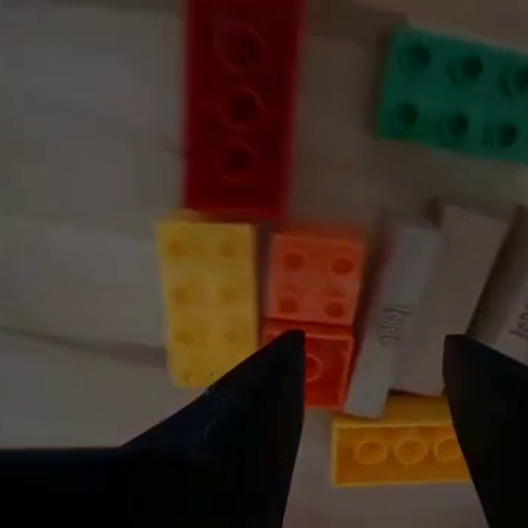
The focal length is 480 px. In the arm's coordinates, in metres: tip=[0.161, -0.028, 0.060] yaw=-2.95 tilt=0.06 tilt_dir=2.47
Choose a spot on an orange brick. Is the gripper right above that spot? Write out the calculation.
Orange brick: at (317, 279)
Spot straight below the gripper: (360, 256)
Error right in the picture ≈ -0.015 m
Error up in the picture ≈ -0.007 m
Picture right, in the arm's axes = (cos(yaw), sin(yaw)) = (cos(-2.95), sin(-2.95)) = (-0.982, -0.190)
Picture up, in the arm's axes = (-sin(yaw), cos(yaw)) = (0.190, -0.982)
Move = error right × picture right + error up × picture up = -0.015 × (-0.982, -0.190) + (-0.007) × (0.190, -0.982) = (0.013, 0.010) m
Goal = tip + move = (0.161, -0.028) + (0.013, 0.010) = (0.174, -0.018) m
Distance to move = √(0.013² + 0.010²) = 0.016 m
Lined up (within 0.02 m)? 0.016 < 0.02, so yes
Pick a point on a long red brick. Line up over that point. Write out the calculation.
Long red brick: at (244, 103)
Spot straight below the gripper: (360, 256)
Error right in the picture ≈ -0.035 m
Error up in the picture ≈ 0.049 m
Picture right, in the arm's axes = (cos(yaw), sin(yaw)) = (cos(-2.95), sin(-2.95)) = (-0.982, -0.190)
Picture up, in the arm's axes = (-sin(yaw), cos(yaw)) = (0.190, -0.982)
Move = error right × picture right + error up × picture up = -0.035 × (-0.982, -0.190) + 0.049 × (0.190, -0.982) = (0.044, -0.041) m
Goal = tip + move = (0.161, -0.028) + (0.044, -0.041) = (0.205, -0.069) m
Distance to move = √(0.044² + (-0.041)²) = 0.060 m
Lined up to begin with (within 0.02 m)? 0.060 ≥ 0.02, so no
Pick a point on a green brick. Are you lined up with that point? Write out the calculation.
Green brick: at (484, 94)
Spot straight below the gripper: (360, 256)
Error right in the picture ≈ 0.036 m
Error up in the picture ≈ 0.051 m
Picture right, in the arm's axes = (cos(yaw), sin(yaw)) = (cos(-2.95), sin(-2.95)) = (-0.982, -0.190)
Picture up, in the arm's axes = (-sin(yaw), cos(yaw)) = (0.190, -0.982)
Move = error right × picture right + error up × picture up = 0.036 × (-0.982, -0.190) + 0.051 × (0.190, -0.982) = (-0.026, -0.057) m
Goal = tip + move = (0.161, -0.028) + (-0.026, -0.057) = (0.135, -0.085) m
Distance to move = √((-0.026)² + (-0.057)²) = 0.063 m
Lined up (within 0.02 m)? 0.063 ≥ 0.02, so no
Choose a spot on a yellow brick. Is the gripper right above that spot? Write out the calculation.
Yellow brick: at (206, 295)
Spot straight below the gripper: (360, 256)
Error right in the picture ≈ -0.052 m
Error up in the picture ≈ -0.012 m
Picture right, in the arm's axes = (cos(yaw), sin(yaw)) = (cos(-2.95), sin(-2.95)) = (-0.982, -0.190)
Picture up, in the arm's axes = (-sin(yaw), cos(yaw)) = (0.190, -0.982)
Move = error right × picture right + error up × picture up = -0.052 × (-0.982, -0.190) + (-0.012) × (0.190, -0.982) = (0.049, 0.022) m
Goal = tip + move = (0.161, -0.028) + (0.049, 0.022) = (0.210, -0.006) m
Distance to move = √(0.049² + 0.022²) = 0.054 m
Lined up (within 0.02 m)? 0.054 ≥ 0.02, so no
